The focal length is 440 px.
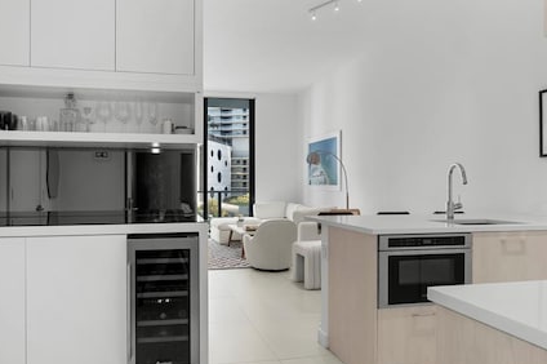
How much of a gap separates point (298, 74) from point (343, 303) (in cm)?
549

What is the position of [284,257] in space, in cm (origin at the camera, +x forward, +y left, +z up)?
(573, -13, -97)

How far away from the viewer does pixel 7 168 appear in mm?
2711

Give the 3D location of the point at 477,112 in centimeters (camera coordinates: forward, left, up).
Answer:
(408, -179, 61)

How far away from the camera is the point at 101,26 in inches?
95.0

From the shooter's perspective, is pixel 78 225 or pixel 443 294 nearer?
pixel 443 294

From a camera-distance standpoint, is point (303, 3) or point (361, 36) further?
point (361, 36)

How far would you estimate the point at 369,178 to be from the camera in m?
6.31

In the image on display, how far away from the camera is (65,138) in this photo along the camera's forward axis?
238 centimetres

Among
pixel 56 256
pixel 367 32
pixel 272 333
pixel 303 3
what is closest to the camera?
pixel 56 256

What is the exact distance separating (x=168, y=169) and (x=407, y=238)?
62.7 inches

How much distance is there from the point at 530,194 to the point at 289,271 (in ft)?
10.2

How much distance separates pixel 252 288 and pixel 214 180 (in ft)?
15.4

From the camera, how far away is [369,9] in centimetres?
473

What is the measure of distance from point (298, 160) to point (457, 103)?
16.9ft

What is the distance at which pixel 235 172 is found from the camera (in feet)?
30.7

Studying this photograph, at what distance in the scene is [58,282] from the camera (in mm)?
2162

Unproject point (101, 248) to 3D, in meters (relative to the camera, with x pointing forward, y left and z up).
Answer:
(2.23, 0.89, -0.34)

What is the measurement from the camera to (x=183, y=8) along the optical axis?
8.35 ft

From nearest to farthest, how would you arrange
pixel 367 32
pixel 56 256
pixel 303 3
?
pixel 56 256
pixel 303 3
pixel 367 32

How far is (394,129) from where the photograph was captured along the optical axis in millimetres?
5636

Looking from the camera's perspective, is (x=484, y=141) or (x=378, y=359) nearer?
(x=378, y=359)

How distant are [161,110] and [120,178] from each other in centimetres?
54
